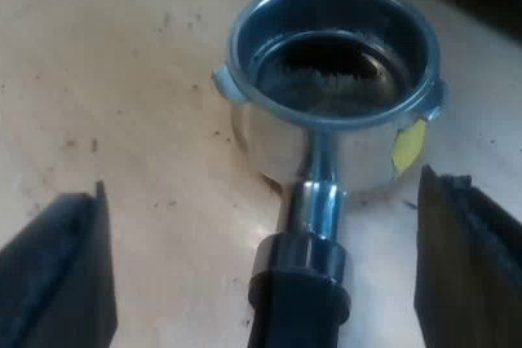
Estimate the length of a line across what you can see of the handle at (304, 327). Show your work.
Physical span ≈ 2.0 cm
Edges: (253, 323), (337, 331)
Span in the image = √((337 − 253)² + (331 − 323)²) = 84 px
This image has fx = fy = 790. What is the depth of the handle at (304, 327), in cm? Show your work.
Depth = focal length × physical span / span in the image = 790 × 2.0 / 84 = 18.8 cm
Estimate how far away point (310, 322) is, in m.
0.185
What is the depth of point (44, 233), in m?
0.101
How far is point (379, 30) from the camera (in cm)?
23.9
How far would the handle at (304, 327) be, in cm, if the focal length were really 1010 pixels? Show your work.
Depth = focal length × physical span / span in the image = 1010 × 2.0 / 84 = 24.0 cm
